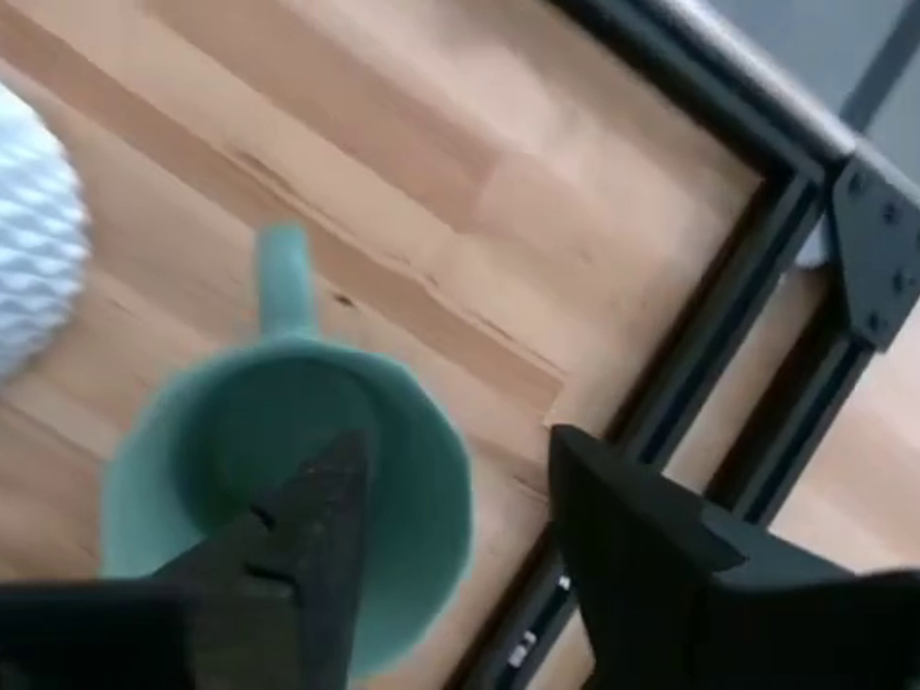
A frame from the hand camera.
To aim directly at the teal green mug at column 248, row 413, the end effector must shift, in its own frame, down.
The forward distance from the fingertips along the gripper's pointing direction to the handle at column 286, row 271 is 13 centimetres.
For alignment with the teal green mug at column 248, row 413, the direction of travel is left.
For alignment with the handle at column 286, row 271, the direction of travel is left.
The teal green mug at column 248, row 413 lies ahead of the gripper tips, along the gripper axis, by 10 centimetres.
